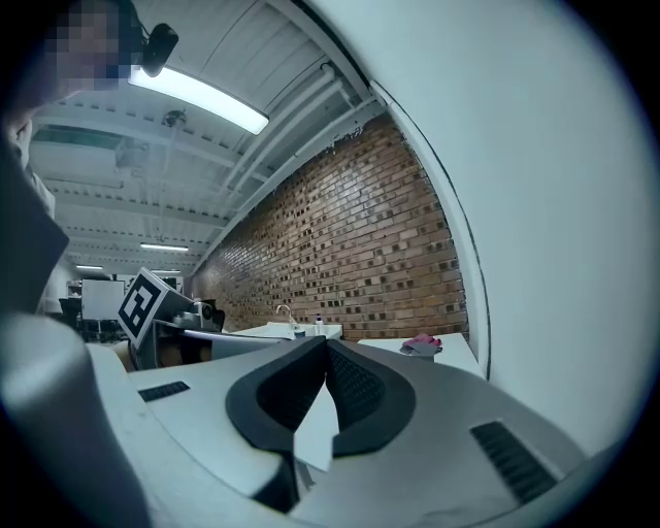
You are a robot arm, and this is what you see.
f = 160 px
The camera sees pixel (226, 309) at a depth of 260 cm.
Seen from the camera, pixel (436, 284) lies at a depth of 79 cm.
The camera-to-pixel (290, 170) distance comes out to 162 cm.
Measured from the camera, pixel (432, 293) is 80 cm away.
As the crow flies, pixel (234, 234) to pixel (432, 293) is 290 cm.
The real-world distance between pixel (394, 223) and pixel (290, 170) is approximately 135 cm.
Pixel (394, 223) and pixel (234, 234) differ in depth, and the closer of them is pixel (394, 223).
